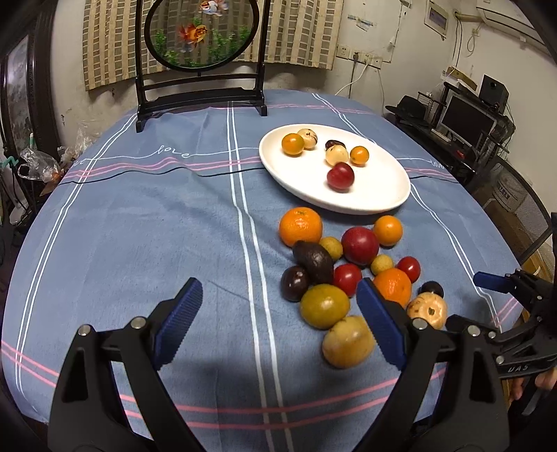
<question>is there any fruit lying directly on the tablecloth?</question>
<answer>Yes, there's a pile of it on the cloth in front of the plate.</answer>
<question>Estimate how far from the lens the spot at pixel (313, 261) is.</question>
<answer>About 17.9 cm</answer>
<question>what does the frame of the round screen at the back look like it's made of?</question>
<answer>It looks like dark-painted or lacquered wood.</answer>
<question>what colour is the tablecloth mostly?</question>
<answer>It's mostly greyish blue.</answer>
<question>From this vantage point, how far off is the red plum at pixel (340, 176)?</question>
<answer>About 28.6 cm</answer>
